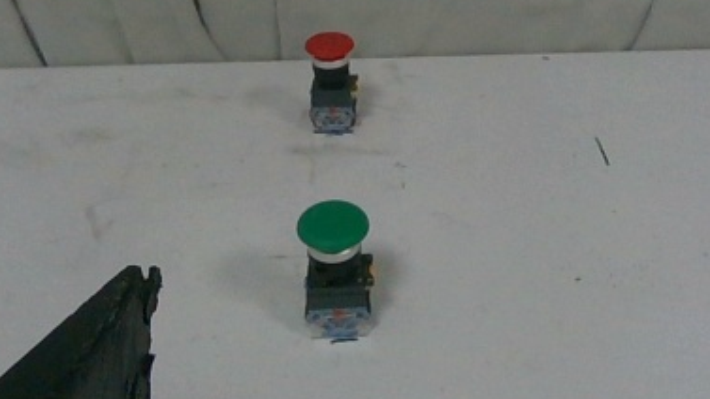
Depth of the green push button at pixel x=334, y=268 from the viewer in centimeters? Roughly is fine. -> 39 centimeters
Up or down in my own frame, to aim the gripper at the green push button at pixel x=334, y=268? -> down
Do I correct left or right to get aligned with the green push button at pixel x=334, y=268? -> left
